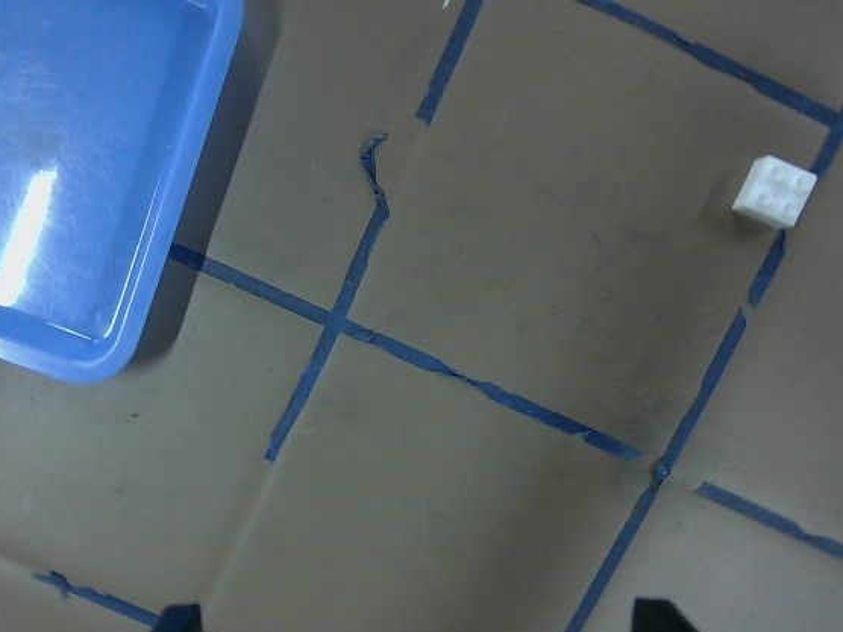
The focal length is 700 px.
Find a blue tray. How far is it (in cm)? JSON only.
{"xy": [40, 125], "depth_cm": 42.9}
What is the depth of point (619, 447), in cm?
46.0
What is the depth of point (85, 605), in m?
0.479
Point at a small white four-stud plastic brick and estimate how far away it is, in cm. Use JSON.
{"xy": [777, 188], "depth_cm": 41.5}
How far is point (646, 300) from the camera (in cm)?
44.5
